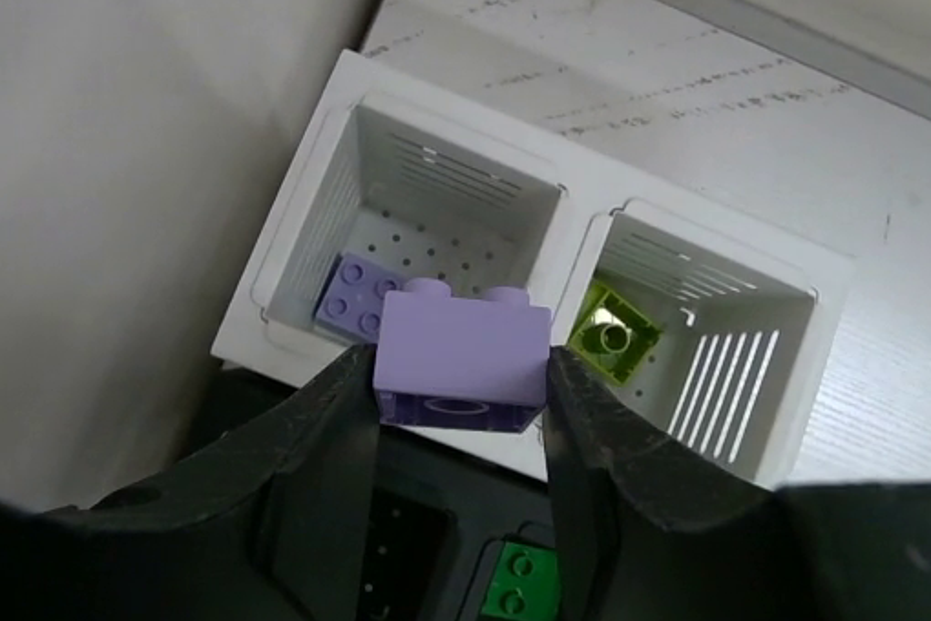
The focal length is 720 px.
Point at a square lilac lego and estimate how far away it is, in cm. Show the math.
Pixel: (459, 360)
Endpoints: (378, 349), (545, 361)
Apparent size = √((545 - 378)² + (361 - 349)²) = 167 px
Physical size ≈ 3.1 cm
Distance = focal length · physical size / apparent size = 720 · 3.1 / 167 = 13.4 cm
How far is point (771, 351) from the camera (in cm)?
25.2
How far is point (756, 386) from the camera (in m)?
0.253
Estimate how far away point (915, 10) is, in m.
0.364
